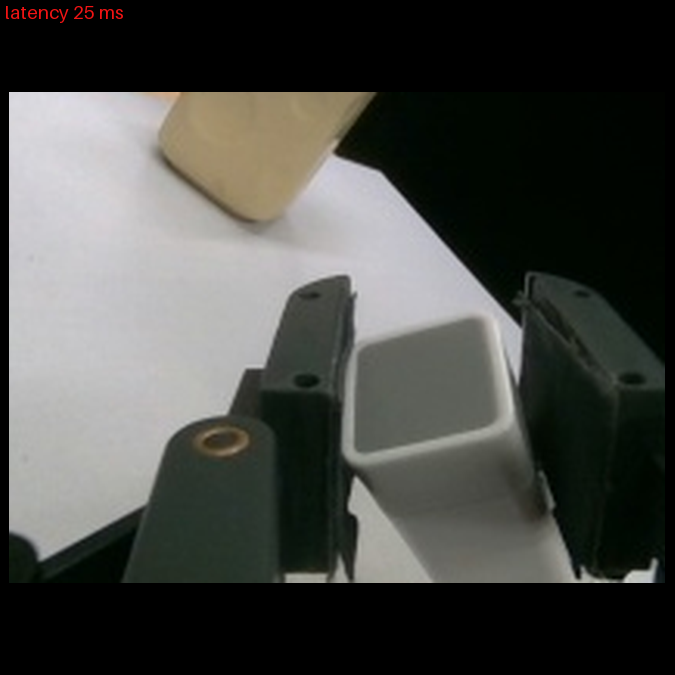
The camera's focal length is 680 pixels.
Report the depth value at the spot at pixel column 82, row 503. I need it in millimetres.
about 198 millimeters
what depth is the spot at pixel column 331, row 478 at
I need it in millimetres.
about 80 millimeters
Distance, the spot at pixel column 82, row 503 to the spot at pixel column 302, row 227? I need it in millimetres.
about 275 millimeters
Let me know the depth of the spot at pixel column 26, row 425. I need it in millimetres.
about 206 millimeters
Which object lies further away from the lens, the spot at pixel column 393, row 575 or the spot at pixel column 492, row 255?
the spot at pixel column 492, row 255
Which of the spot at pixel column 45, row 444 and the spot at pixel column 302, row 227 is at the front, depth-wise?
the spot at pixel column 45, row 444
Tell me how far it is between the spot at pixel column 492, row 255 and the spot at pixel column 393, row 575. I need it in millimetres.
about 1099 millimeters
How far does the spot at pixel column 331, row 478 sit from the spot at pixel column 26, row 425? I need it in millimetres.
about 155 millimeters
